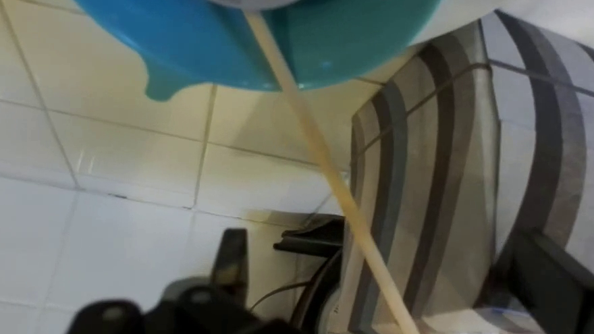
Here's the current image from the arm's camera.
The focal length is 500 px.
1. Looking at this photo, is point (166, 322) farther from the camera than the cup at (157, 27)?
no
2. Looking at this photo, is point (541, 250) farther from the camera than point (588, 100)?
no
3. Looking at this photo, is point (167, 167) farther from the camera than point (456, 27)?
yes
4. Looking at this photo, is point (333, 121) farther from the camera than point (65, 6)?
yes
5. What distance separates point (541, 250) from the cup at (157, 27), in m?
about 0.129 metres
